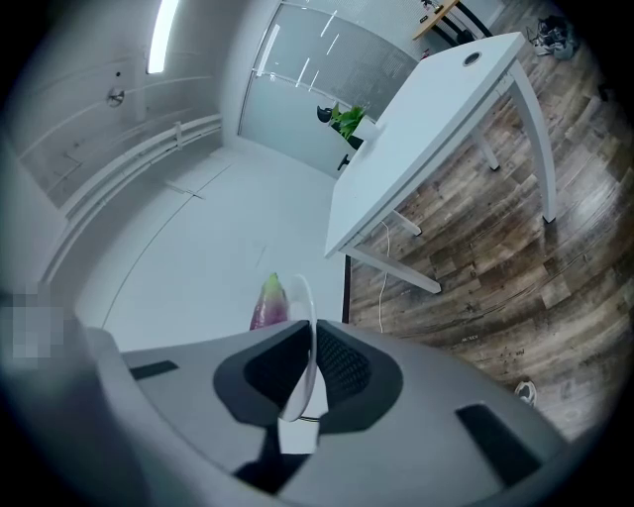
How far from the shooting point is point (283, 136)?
2.00 m

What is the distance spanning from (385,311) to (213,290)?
57.33 inches

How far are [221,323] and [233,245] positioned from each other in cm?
74.9

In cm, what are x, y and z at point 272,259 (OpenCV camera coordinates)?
(-43.9, 10.7, 149.9)

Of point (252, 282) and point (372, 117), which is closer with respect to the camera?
point (252, 282)

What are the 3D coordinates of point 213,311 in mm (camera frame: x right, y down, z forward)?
(-852, 517, 1054)

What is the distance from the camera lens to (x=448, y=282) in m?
0.71

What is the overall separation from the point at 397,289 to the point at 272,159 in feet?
8.65

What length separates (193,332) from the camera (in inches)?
35.80

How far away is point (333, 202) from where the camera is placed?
2.697ft

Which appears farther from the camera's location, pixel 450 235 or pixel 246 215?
pixel 246 215

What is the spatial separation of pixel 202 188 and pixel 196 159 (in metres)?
0.77

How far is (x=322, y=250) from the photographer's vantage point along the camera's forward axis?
1833 mm

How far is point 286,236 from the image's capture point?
5.632ft

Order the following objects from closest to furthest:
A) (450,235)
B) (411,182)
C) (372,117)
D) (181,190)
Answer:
(411,182) < (450,235) < (181,190) < (372,117)

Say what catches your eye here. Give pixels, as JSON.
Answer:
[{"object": "eggplant", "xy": [268, 301]}]

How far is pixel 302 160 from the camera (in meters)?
2.30

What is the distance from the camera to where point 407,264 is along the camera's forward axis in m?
1.07
